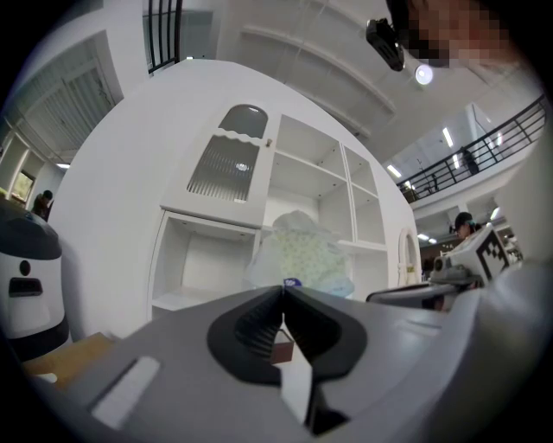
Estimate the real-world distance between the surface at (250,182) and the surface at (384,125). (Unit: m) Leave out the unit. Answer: 6.074
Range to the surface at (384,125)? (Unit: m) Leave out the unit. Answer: 3.378
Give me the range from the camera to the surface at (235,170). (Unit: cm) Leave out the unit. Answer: 39.5
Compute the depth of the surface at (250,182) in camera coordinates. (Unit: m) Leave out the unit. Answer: 0.399
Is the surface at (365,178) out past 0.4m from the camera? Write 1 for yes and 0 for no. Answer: 1
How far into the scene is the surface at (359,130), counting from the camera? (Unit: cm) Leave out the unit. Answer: 389.6
